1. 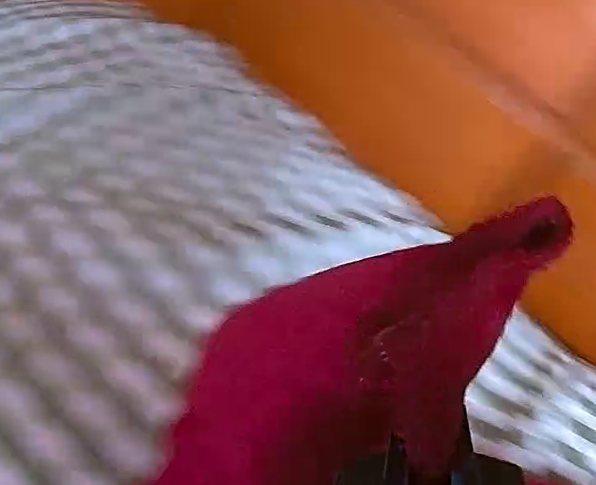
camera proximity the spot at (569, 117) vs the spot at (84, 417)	the spot at (84, 417)
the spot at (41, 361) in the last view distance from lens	21.7 centimeters
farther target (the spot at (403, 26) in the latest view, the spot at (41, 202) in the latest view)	the spot at (403, 26) in the latest view
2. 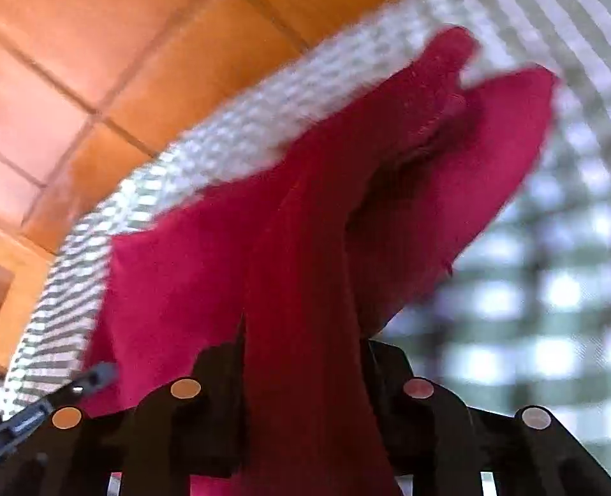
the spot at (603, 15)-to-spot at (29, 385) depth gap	43.2 centimeters
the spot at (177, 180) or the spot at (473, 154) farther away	the spot at (177, 180)
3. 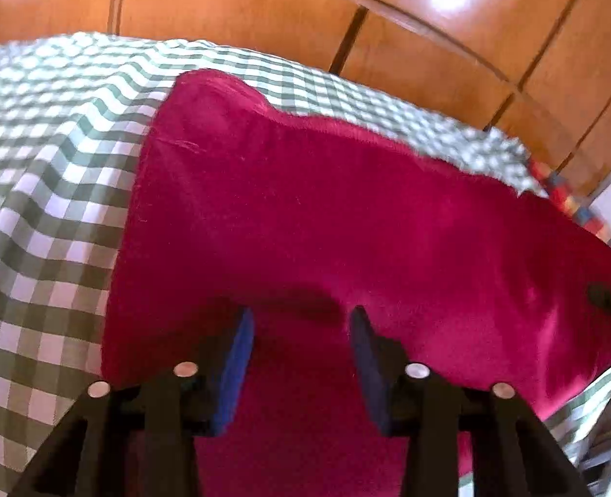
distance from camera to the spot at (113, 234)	14.3 centimeters
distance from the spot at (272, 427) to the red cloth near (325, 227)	10.1 centimeters
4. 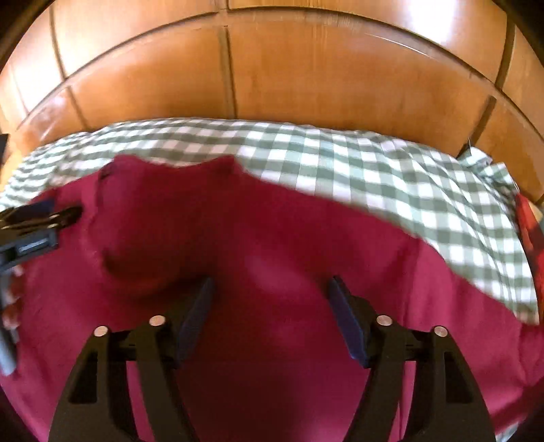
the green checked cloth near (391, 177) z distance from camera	17.1 centimeters
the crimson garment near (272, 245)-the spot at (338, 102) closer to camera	the crimson garment near (272, 245)
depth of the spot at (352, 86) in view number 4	20.3 centimeters
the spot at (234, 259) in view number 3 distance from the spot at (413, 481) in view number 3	11.2 centimeters
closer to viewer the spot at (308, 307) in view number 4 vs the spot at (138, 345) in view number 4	the spot at (138, 345) in view number 4
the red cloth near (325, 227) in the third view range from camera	15.8 centimeters
